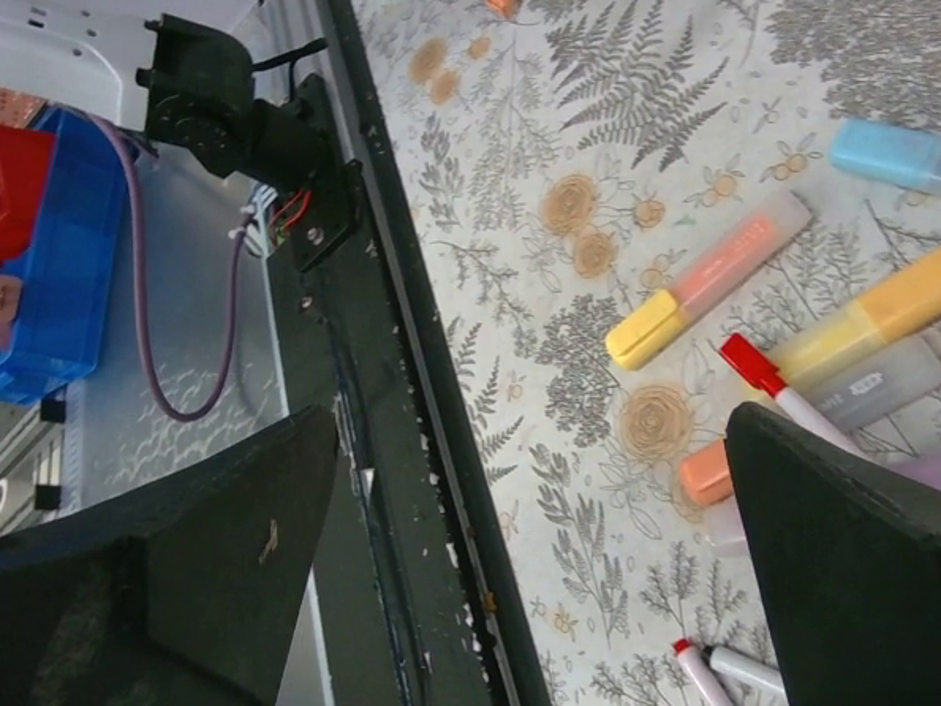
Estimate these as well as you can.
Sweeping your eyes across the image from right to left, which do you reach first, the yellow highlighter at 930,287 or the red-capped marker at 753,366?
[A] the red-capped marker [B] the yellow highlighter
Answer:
B
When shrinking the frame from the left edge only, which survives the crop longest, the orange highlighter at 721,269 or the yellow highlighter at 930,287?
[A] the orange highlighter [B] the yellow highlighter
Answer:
B
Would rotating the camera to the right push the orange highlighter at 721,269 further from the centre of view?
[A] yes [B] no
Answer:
B
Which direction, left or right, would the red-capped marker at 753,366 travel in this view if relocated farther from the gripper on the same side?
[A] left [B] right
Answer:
B
